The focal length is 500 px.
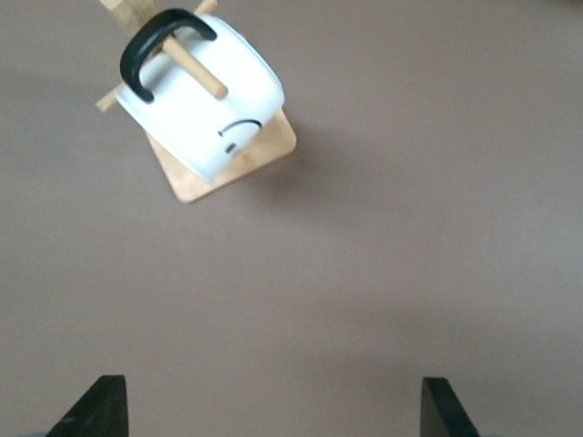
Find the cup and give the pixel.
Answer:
(213, 94)

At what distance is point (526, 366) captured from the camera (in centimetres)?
60.6

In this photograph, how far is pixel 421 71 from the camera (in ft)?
2.04

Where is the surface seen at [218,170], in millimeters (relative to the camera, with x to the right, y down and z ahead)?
(-53, -35, 365)

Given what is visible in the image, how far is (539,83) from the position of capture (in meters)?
0.62

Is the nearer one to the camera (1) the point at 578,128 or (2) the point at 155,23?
(2) the point at 155,23

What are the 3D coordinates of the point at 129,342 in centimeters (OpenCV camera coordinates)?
(-19.7, 15.1, 61.6)

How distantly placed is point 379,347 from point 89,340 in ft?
1.16

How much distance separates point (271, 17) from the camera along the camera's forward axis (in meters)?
0.63

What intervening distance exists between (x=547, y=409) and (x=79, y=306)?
589 mm

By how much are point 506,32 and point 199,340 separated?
54.4cm

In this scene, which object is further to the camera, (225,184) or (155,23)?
(225,184)

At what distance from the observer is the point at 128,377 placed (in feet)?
2.01

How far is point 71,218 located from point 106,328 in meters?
0.14

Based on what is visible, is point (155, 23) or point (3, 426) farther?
point (3, 426)

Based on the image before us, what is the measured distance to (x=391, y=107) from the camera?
620 mm

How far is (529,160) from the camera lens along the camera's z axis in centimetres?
61.5

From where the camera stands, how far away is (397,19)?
0.62 m
